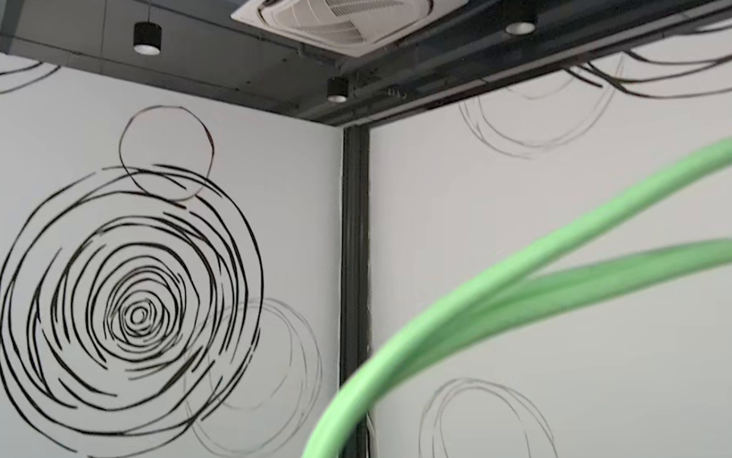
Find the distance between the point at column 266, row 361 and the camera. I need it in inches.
28.7in.
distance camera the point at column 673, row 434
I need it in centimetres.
51.3cm.
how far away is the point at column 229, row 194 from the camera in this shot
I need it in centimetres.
69.9cm.
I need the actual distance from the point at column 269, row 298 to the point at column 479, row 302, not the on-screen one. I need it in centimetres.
65.9cm.
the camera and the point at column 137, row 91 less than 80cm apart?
Yes.
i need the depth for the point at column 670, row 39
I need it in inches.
20.1in.
